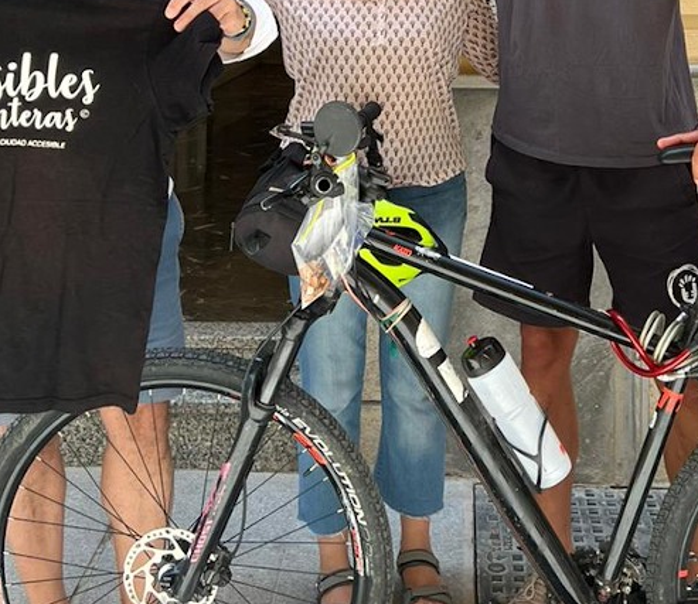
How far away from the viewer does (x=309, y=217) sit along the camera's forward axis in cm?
283

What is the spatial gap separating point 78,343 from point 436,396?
2.14ft

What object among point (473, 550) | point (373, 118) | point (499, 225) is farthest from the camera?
point (473, 550)

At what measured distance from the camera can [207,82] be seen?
296 cm

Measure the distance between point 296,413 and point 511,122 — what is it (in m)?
0.88

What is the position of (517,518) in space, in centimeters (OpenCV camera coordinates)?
(31, 40, 302)

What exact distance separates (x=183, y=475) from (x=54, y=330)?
1038 millimetres

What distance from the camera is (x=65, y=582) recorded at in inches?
145

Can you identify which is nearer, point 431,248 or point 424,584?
point 431,248

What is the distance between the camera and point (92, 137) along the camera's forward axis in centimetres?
294

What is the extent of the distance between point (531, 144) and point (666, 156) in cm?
50

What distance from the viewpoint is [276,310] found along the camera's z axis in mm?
5553

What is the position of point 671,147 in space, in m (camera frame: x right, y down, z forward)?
(0.59, -0.28, 2.95)

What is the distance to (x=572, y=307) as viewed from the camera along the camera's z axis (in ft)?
9.68

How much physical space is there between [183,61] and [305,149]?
0.27 meters

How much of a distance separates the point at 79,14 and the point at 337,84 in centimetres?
67

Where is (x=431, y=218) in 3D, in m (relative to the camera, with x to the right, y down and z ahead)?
(0.18, -0.18, 3.59)

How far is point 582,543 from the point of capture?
407cm

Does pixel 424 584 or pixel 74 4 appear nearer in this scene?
pixel 74 4

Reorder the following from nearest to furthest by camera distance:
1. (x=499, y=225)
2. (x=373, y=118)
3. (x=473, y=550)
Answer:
(x=373, y=118), (x=499, y=225), (x=473, y=550)

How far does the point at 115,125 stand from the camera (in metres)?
2.93

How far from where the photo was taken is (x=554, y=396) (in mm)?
3622
